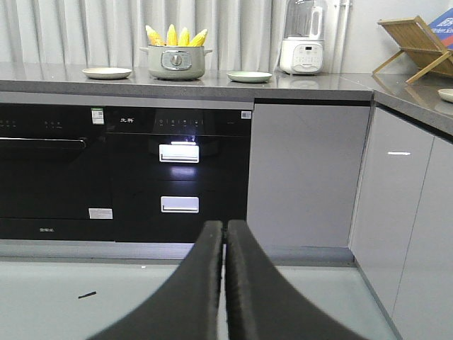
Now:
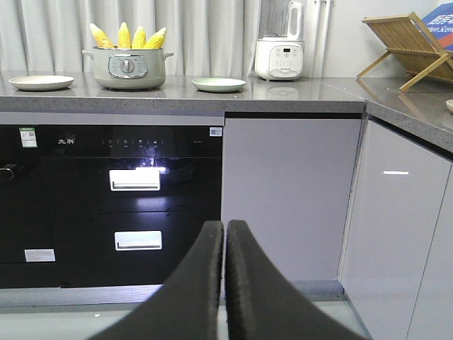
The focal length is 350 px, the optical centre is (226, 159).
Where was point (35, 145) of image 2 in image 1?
[102, 122]
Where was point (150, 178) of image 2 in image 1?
[191, 152]
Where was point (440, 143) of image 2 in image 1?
[426, 120]
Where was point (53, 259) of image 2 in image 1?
[111, 217]
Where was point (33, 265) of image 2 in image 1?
[95, 222]
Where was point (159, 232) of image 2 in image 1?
[197, 198]
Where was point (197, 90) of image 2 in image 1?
[230, 81]
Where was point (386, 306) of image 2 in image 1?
[385, 260]
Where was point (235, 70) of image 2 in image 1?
[263, 65]
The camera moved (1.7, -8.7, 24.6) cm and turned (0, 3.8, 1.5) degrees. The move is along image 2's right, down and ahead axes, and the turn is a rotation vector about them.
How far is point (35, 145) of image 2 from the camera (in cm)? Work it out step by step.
Match in image 1: (102, 122)
Lens distortion: small
With the camera's turn undone = (102, 122) rotated by (0, -3.8, -1.5) degrees = (74, 125)
Parallax in x = 74 - 35 = 39 px
Pixels from centre = 74 - 226 = -152 px
Depth = (focal length * move right - pixels from centre * move ahead) / parallax = (350 * 1.7 - (-152) * 24.6) / 39 = (595 - (-3739.2)) / 39 = 4334.2 / 39 = 111.1 cm
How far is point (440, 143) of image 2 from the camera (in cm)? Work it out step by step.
Match in image 1: (426, 120)
Lens distortion: small
With the camera's turn undone = (426, 120) rotated by (0, -3.8, -1.5) degrees = (395, 117)
Parallax in x = 395 - 440 = -45 px
Pixels from centre = 395 - 226 = 169 px
Depth = (focal length * move right - pixels from centre * move ahead) / parallax = (350 * 1.7 - 169 * 24.6) / (-45) = (595 - 4157.4) / (-45) = -3562.4 / (-45) = 79.2 cm
